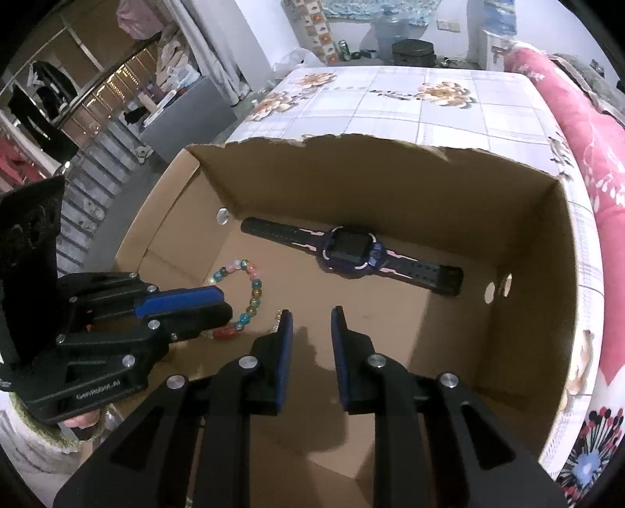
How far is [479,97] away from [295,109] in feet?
1.059

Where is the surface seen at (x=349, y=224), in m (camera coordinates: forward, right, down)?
(0.211, 0.036, -0.031)

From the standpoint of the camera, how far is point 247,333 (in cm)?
21.3

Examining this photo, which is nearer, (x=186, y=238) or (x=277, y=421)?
(x=277, y=421)

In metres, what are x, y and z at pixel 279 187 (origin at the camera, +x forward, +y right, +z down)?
(0.202, -0.027, -0.062)

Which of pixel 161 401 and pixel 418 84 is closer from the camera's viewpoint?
pixel 161 401

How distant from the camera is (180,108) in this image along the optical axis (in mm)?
1056

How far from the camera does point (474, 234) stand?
0.143 metres

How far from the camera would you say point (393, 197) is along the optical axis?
0.505 ft

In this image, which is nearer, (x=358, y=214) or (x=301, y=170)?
(x=301, y=170)

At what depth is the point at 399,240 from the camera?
19.8cm

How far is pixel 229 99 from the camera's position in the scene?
4.548 feet

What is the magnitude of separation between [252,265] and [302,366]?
11.2 centimetres

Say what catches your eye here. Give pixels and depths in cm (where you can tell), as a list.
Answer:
- floral checked cloth (410, 102): 28.8 cm
- coloured bead bracelet (249, 297)
- dark purple smartwatch (351, 254): 19.7 cm
- open cardboard box (554, 273)

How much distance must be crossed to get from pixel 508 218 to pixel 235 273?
249 millimetres

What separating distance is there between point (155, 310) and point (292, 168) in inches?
5.31

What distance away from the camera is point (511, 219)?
11.0cm

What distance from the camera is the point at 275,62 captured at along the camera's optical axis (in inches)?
49.46
